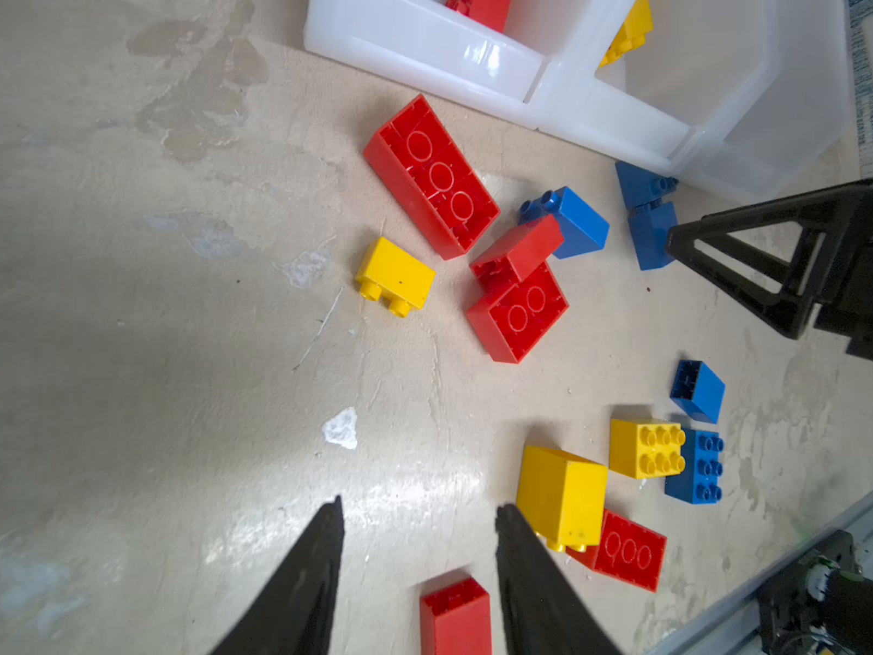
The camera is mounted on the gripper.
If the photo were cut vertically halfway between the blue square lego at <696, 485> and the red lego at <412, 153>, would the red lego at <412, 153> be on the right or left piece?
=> left
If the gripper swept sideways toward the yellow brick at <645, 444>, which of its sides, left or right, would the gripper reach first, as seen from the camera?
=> left
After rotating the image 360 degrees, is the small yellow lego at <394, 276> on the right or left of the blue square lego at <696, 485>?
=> left
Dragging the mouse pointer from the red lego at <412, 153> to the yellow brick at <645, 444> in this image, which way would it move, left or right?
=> right
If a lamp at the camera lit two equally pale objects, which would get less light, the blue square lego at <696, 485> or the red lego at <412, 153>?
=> the blue square lego
